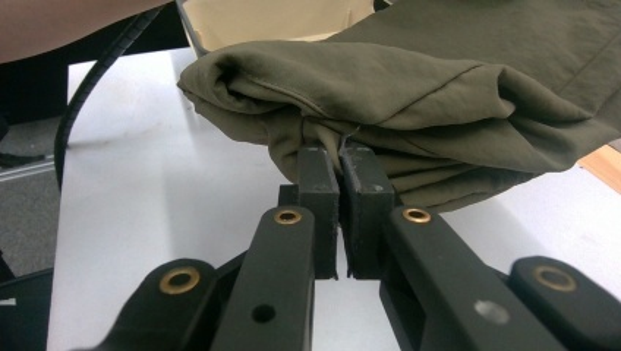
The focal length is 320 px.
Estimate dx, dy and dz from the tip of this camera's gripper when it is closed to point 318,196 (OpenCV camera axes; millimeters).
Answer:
(-7, -1, -30)

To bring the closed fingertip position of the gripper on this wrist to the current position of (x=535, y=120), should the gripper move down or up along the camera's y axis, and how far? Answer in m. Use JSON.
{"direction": "up", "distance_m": 0.030}

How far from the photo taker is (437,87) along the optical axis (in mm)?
109

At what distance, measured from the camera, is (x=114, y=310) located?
225 mm

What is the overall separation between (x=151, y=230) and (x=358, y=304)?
0.181 metres

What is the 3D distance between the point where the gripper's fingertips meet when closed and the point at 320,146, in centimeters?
1.8

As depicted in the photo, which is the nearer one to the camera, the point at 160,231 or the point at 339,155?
the point at 339,155

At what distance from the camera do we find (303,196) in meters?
0.083

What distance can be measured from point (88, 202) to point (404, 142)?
291 mm

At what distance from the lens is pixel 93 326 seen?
21.7 centimetres

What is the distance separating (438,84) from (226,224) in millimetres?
217

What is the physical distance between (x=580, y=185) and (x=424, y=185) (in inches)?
11.59

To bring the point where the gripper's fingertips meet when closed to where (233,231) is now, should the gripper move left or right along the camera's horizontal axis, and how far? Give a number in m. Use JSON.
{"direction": "left", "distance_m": 0.074}

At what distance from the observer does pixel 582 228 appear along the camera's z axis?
0.288 metres

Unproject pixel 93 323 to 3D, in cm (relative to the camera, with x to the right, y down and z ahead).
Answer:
(-15.0, 10.3, 21.8)

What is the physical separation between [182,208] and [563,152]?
0.896 ft

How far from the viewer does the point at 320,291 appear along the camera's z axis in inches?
9.48

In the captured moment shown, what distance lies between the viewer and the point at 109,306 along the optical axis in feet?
0.743

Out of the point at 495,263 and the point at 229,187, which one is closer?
the point at 495,263

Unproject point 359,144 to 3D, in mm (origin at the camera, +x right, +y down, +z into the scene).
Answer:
(19, -12, 120)

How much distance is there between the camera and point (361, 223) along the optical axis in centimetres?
8.3

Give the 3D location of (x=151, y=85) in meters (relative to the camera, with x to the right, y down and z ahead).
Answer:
(-0.204, -0.116, 0.409)

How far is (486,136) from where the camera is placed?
0.122 metres

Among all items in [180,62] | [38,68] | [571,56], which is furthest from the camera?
[38,68]

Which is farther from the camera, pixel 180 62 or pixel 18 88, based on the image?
pixel 18 88

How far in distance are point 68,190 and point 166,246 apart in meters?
0.121

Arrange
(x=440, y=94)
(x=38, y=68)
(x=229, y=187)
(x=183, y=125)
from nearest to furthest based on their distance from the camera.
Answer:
(x=440, y=94) → (x=229, y=187) → (x=183, y=125) → (x=38, y=68)
